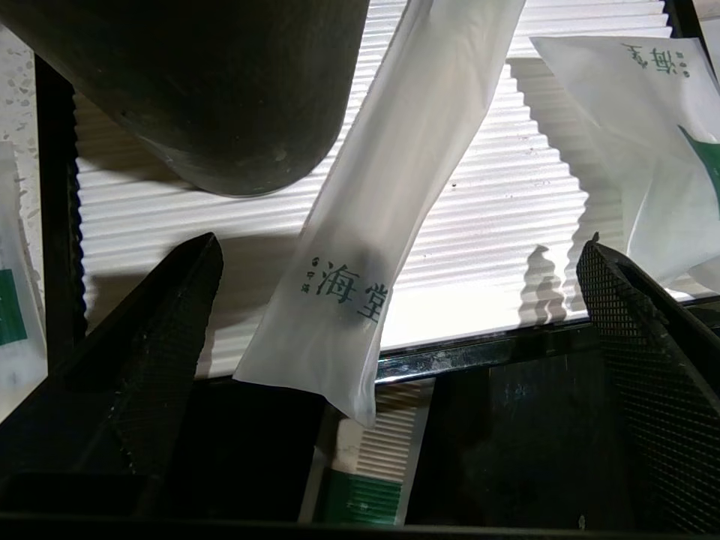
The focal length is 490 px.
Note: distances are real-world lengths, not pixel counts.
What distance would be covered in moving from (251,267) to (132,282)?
3.3 centimetres

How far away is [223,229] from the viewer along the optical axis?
0.452 feet

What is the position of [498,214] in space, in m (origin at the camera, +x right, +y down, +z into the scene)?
(0.041, -0.017, 0.145)

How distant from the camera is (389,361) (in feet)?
0.441

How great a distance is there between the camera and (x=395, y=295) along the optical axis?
0.453ft

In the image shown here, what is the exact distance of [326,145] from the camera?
0.441 feet

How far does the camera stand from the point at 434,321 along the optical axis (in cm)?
13.7

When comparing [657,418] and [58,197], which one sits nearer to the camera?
[657,418]

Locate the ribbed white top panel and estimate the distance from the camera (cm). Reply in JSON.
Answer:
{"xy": [480, 226], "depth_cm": 14.3}

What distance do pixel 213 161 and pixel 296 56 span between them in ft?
0.122

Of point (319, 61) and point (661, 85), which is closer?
point (319, 61)

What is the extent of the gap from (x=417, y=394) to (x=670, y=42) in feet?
0.468

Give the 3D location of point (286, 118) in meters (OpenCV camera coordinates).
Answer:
(-0.014, -0.030, 0.095)

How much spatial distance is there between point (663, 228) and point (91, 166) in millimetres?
155

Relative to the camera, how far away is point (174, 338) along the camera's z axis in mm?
100

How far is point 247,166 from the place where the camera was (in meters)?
0.111

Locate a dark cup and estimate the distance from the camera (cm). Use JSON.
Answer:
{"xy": [202, 82], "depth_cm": 7.2}

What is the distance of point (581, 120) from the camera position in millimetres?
141

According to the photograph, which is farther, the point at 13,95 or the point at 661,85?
the point at 13,95
